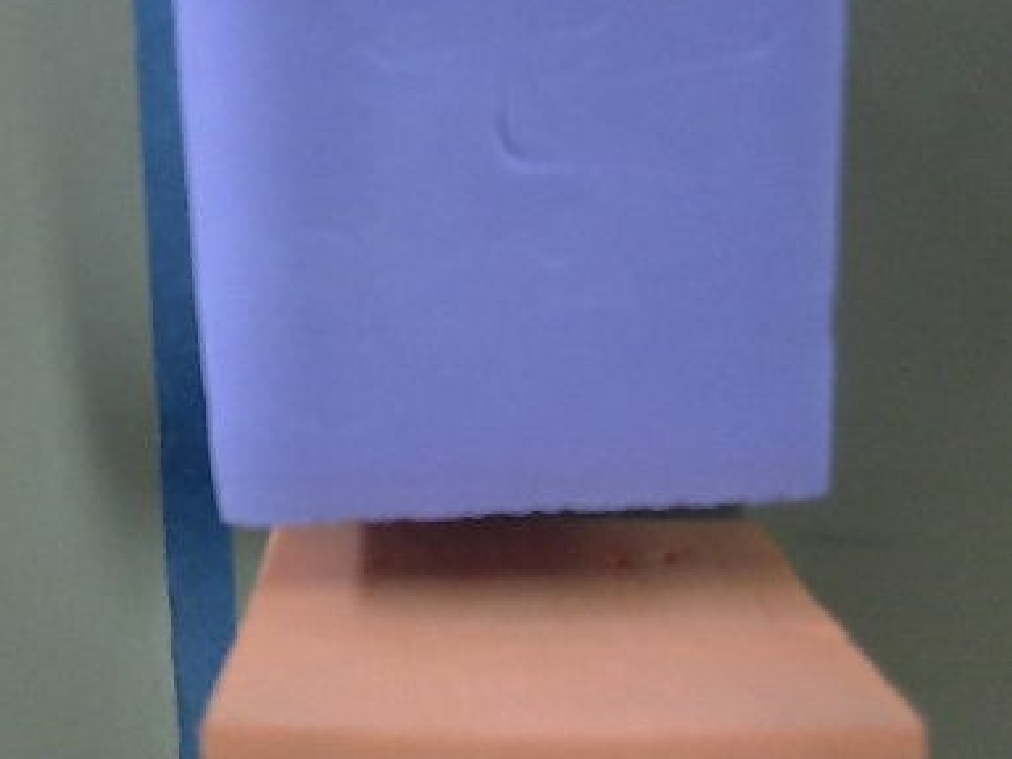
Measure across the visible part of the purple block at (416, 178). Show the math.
Actual size ≈ 5.6 cm
Opposite edges: (188, 189), (841, 159)
Size in pixels = √((841 − 188)² + (189 − 159)²) = 654 px
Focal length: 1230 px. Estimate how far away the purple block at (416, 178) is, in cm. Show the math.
Distance = focal length × actual size ÷ size in pixels = 1230 × 5.6 ÷ 654 = 10.5 cm
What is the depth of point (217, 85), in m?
0.10
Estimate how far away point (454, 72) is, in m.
0.10
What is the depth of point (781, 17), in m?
0.10
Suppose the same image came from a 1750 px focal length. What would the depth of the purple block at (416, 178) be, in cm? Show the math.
Distance = focal length × actual size ÷ size in pixels = 1750 × 5.6 ÷ 654 = 15.0 cm
